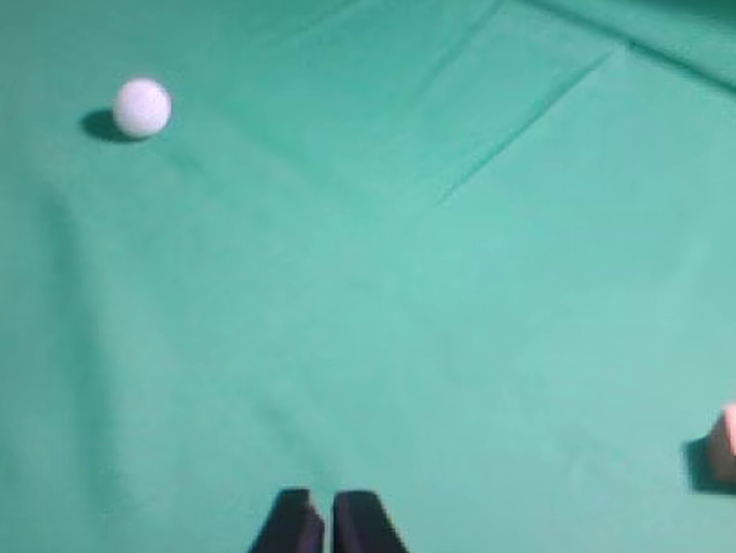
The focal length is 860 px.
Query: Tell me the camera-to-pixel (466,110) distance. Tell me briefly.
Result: It's roughly 705 mm from the lens.
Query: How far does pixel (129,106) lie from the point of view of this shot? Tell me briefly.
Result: About 620 mm.
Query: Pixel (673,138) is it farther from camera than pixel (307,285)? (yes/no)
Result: yes
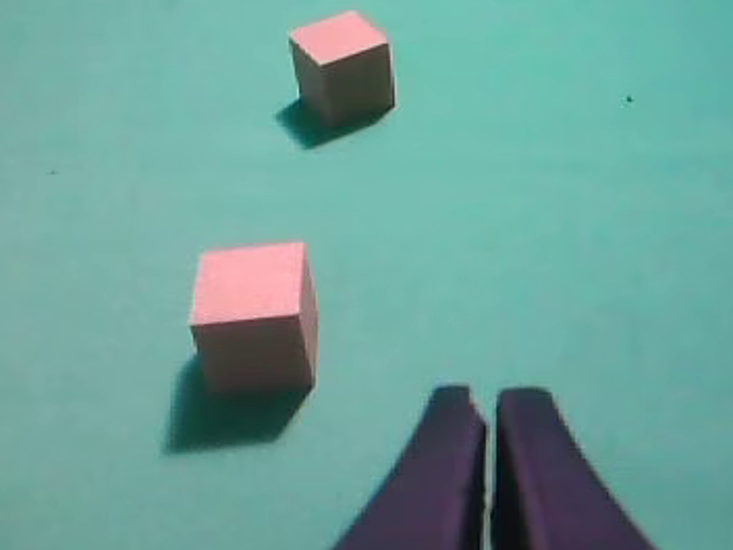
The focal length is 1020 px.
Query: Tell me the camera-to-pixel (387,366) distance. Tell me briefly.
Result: It's roughly 312 mm from the lens.
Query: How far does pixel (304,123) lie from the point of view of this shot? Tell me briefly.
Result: About 412 mm.
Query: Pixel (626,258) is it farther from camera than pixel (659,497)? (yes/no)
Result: yes
